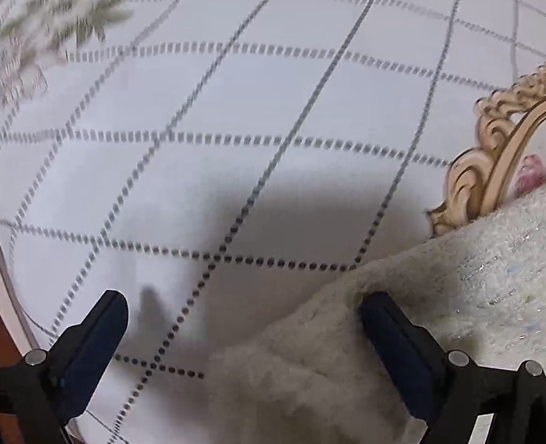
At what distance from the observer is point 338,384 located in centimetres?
10.9

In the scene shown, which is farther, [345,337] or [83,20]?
[83,20]

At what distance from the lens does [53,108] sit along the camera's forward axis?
137 millimetres

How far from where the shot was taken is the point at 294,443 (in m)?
0.105

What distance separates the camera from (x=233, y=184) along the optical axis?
0.454 feet

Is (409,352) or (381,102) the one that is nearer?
(409,352)

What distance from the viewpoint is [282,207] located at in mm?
137

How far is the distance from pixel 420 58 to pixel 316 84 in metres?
0.069

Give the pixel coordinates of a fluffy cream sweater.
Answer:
(505,281)

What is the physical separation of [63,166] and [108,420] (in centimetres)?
13.9

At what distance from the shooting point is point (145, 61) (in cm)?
14.5

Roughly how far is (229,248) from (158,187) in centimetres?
4.5

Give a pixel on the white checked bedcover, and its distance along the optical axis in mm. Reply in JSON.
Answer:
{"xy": [240, 91], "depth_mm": 143}

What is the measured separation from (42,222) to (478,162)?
23.9 centimetres

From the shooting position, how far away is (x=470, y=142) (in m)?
0.138

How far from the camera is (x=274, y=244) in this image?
0.135 metres

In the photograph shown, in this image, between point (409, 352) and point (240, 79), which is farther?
point (240, 79)

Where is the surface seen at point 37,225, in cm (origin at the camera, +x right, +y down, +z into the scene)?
(-12.8, 0.4, 13.1)

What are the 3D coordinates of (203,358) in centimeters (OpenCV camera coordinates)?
(-3.0, 6.2, 12.6)
